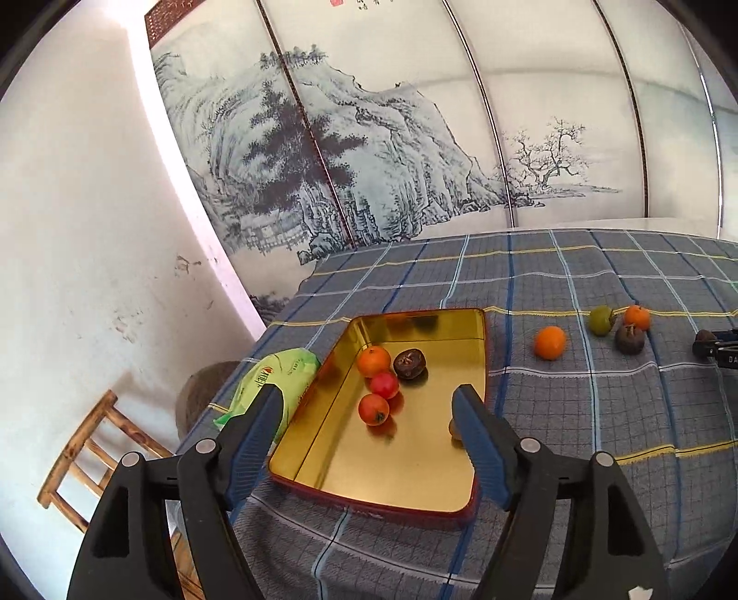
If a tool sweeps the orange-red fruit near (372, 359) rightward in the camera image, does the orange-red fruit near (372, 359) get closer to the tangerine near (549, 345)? yes
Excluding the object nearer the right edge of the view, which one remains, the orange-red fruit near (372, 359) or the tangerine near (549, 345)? the orange-red fruit
